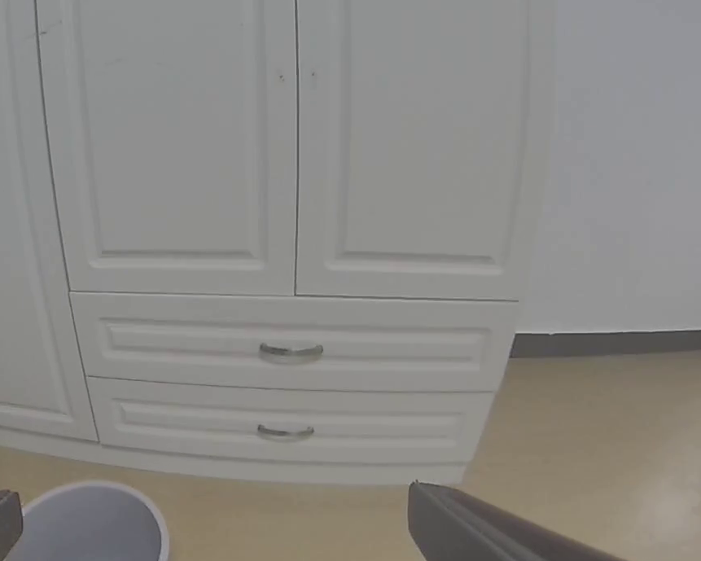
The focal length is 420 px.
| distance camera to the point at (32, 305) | 62 centimetres |
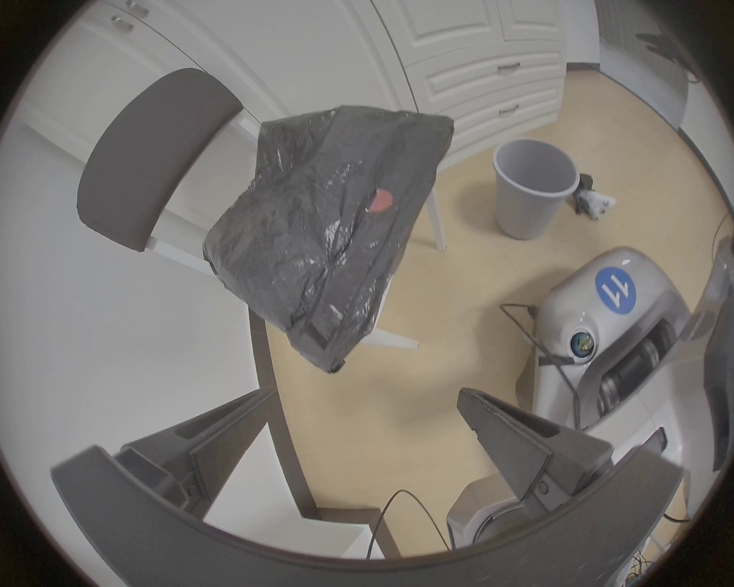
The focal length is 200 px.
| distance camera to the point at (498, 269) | 54 centimetres |
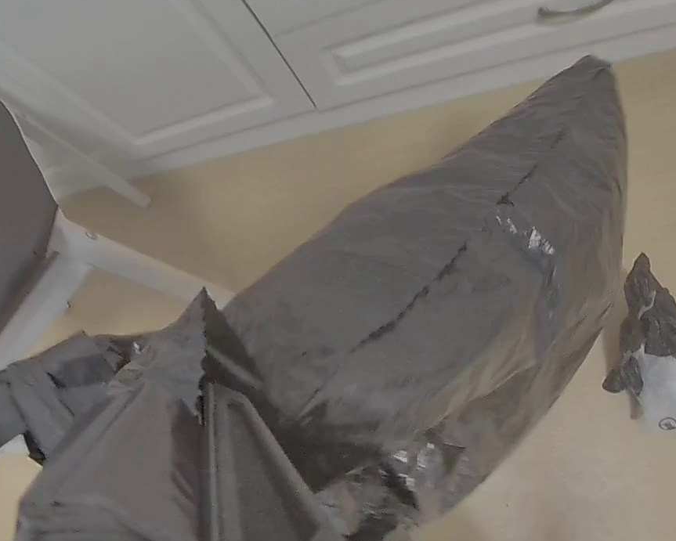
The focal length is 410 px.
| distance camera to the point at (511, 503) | 51 centimetres |
